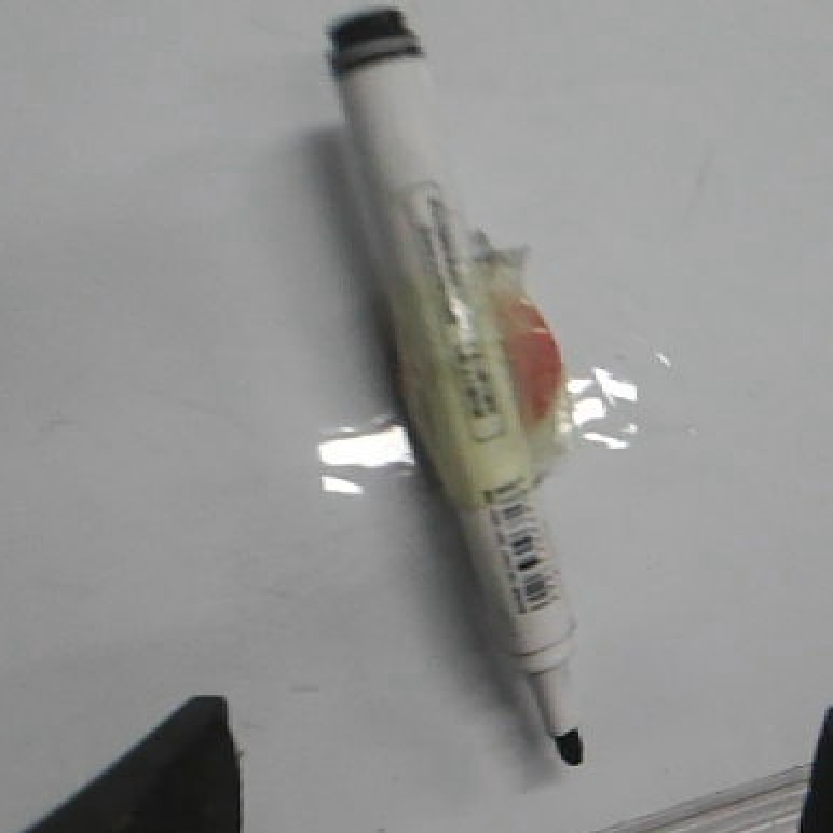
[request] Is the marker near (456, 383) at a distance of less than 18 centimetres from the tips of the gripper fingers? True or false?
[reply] true
